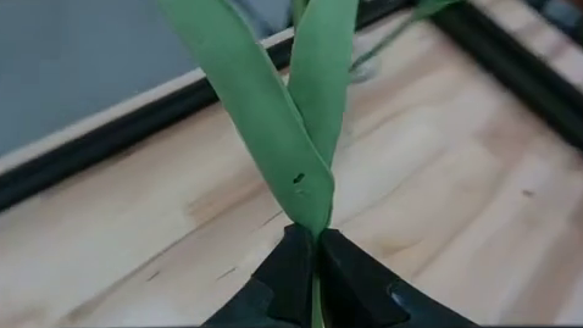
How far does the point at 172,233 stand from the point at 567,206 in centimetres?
41.3

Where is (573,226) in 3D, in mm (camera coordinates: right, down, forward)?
(298, 66, 421)

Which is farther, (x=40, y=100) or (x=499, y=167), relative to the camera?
(x=40, y=100)

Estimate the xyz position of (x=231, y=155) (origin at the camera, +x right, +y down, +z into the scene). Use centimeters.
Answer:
(-5.6, -0.8, 36.3)

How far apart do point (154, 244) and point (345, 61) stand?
0.838ft

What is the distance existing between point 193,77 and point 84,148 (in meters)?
0.121

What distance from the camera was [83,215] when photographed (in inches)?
11.95

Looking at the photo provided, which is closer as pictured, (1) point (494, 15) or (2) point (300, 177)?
(2) point (300, 177)

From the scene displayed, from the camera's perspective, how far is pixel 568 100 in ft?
1.665

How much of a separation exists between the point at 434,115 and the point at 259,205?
0.781 ft

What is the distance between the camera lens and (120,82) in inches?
55.09

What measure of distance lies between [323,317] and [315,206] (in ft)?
0.092

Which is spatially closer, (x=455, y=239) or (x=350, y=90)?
(x=455, y=239)

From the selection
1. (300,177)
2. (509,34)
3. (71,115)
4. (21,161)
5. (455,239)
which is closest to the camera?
(300,177)

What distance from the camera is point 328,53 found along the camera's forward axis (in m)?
0.099

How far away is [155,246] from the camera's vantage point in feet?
1.002

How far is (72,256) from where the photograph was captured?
28.6 cm

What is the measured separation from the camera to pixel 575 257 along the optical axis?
1.314ft

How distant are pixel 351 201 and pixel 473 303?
13.9 cm

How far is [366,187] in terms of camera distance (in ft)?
1.257

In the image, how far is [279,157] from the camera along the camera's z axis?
0.336 ft

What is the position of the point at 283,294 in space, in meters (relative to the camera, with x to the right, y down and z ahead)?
(-0.001, 0.022, 0.067)

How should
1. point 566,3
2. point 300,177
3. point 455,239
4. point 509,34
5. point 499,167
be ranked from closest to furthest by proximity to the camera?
point 300,177 → point 455,239 → point 499,167 → point 509,34 → point 566,3
